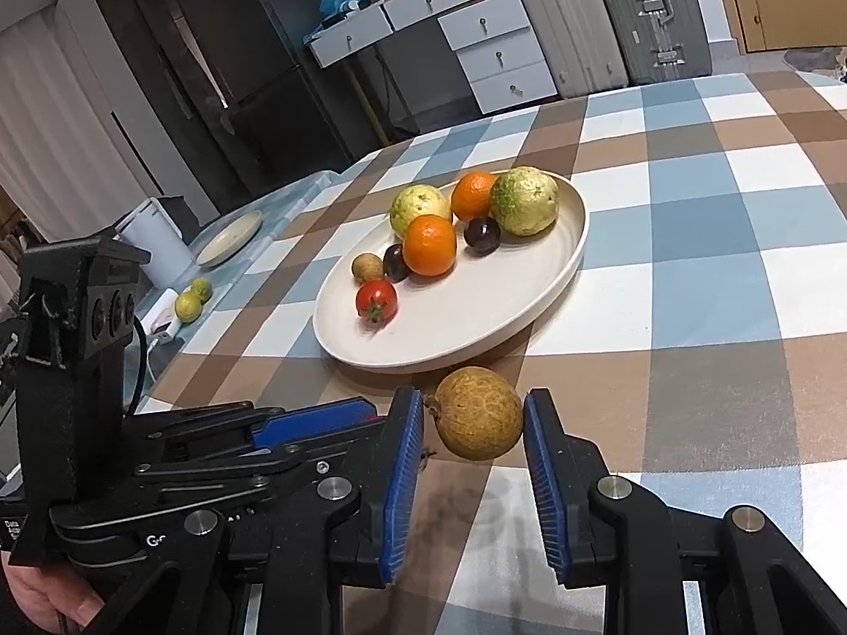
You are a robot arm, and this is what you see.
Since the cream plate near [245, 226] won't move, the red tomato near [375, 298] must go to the left in the image to meet it.
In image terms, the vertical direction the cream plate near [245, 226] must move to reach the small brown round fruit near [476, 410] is down.
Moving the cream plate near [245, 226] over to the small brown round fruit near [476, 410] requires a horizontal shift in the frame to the right.
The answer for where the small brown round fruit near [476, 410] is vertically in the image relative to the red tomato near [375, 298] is down.
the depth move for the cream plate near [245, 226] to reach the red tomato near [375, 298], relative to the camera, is closer
